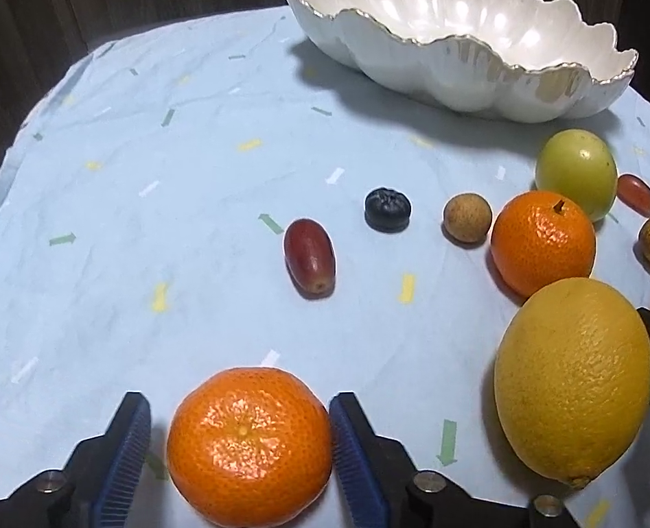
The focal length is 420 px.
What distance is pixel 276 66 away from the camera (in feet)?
1.010

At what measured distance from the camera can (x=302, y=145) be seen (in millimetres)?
232

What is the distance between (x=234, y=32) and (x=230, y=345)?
34.6 centimetres

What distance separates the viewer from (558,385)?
9.5 cm

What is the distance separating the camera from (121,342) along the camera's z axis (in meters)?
0.143

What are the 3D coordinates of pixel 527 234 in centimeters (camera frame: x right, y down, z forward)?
(7.9, -1.2, 15.0)

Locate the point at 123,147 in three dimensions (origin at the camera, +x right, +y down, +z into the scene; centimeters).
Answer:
(-11.9, -7.4, 23.0)

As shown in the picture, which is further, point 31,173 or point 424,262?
point 31,173

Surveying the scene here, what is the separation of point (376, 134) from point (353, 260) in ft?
0.335

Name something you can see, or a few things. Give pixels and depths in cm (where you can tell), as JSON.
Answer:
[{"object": "tangerine", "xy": [248, 447], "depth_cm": 9.2}, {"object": "light blue tablecloth", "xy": [133, 184], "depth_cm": 20.6}, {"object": "white scalloped bowl", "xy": [463, 33]}, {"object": "big lemon", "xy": [574, 380], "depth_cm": 9.2}]

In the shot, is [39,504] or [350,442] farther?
[350,442]

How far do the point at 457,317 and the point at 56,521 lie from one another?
146 mm

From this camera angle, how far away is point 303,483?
0.094 metres

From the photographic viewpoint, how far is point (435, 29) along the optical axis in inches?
14.43

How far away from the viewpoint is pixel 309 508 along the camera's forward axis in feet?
0.359

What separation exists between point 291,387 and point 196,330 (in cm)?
5.7

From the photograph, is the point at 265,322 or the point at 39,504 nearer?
the point at 39,504

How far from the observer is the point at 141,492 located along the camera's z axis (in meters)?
0.108
